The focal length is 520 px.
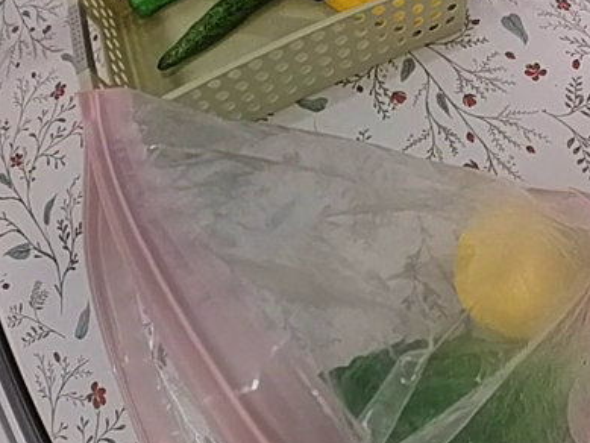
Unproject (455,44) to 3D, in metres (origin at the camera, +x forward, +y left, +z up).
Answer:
(0.378, -0.125, 0.140)

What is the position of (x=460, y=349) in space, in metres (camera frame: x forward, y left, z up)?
(0.242, -0.081, -0.064)

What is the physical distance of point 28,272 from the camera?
40.2 centimetres

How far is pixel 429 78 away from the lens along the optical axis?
0.374 m

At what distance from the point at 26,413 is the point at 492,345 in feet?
1.160

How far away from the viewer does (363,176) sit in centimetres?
33.7

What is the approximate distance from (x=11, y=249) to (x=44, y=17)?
267 millimetres

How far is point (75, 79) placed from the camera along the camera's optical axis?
1.500 ft

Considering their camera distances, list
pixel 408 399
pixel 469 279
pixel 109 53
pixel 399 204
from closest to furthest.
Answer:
1. pixel 408 399
2. pixel 469 279
3. pixel 399 204
4. pixel 109 53

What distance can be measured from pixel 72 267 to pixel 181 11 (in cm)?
24.7

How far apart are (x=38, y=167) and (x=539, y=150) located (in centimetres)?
41.9

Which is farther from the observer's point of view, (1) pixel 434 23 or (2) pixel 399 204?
(1) pixel 434 23

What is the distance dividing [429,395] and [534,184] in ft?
0.588

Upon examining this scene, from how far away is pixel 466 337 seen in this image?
0.245 metres

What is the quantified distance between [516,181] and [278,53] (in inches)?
7.15

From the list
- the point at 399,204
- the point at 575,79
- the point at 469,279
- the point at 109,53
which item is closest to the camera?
the point at 469,279

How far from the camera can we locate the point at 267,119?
0.387 metres

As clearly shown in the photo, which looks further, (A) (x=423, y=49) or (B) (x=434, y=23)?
(A) (x=423, y=49)

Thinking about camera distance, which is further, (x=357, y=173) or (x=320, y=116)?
(x=320, y=116)

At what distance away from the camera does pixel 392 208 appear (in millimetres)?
319

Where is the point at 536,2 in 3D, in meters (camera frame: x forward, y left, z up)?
(0.376, -0.200, 0.187)

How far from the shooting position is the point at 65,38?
0.481 m

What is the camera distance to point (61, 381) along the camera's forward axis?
0.364 meters
